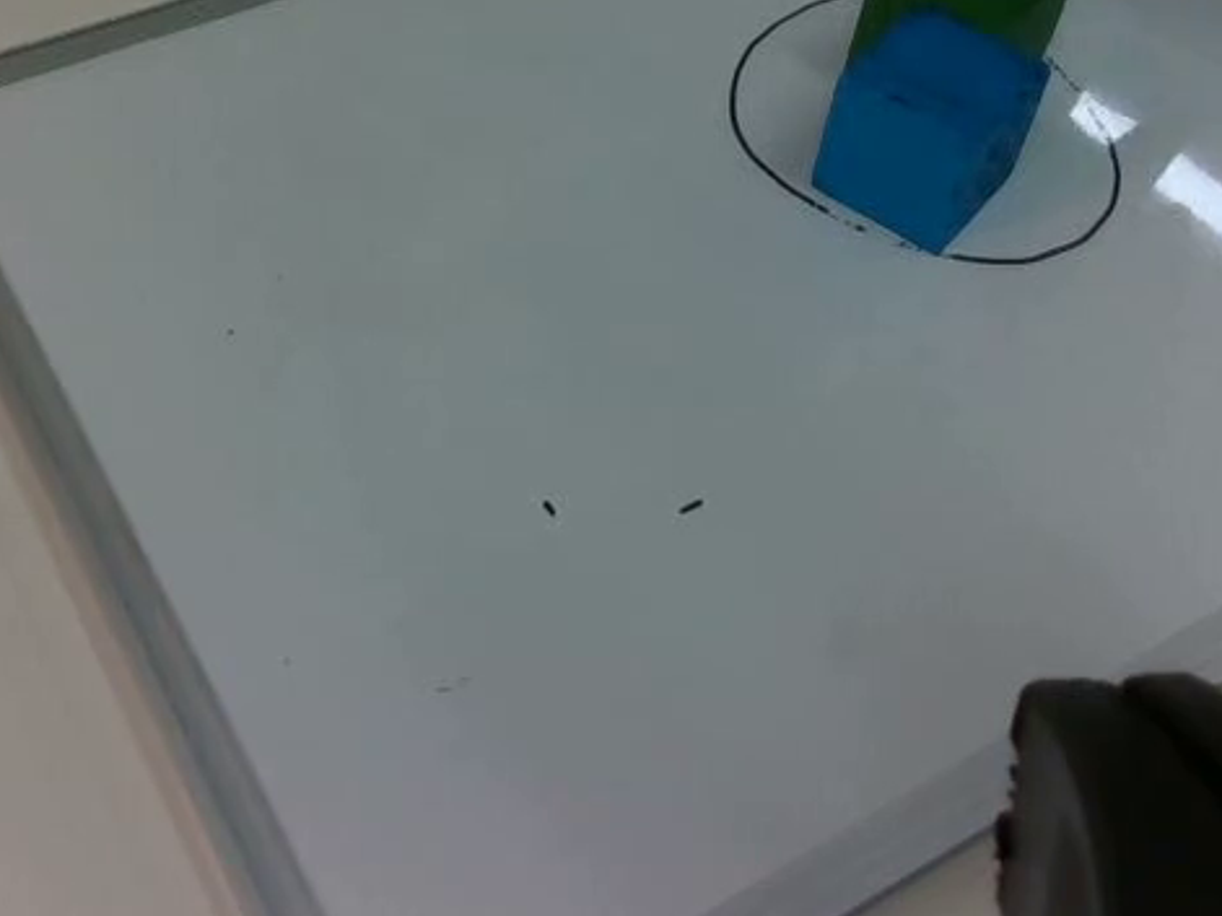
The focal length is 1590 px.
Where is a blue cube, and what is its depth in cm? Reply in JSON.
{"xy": [937, 102], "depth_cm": 49.3}
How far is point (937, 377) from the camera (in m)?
0.488
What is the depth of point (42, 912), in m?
0.376
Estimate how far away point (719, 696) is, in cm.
41.6
